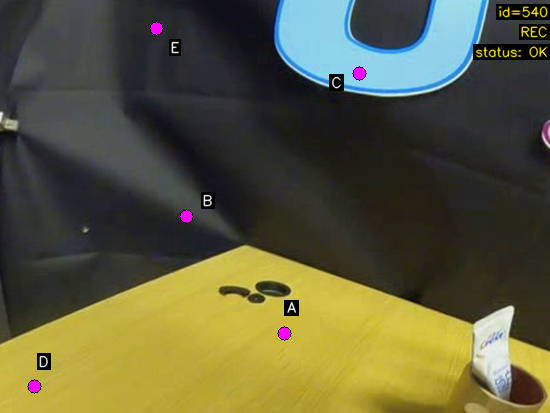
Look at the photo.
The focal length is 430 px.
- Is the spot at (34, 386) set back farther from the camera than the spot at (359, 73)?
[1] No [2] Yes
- 1
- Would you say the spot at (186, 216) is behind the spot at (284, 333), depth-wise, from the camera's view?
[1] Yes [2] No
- 1
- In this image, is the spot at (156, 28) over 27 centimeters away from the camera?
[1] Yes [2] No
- 1
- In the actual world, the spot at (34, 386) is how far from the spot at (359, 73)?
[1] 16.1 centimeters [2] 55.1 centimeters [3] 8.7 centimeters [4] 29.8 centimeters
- 2
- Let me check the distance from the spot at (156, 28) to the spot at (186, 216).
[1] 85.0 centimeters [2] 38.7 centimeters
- 2
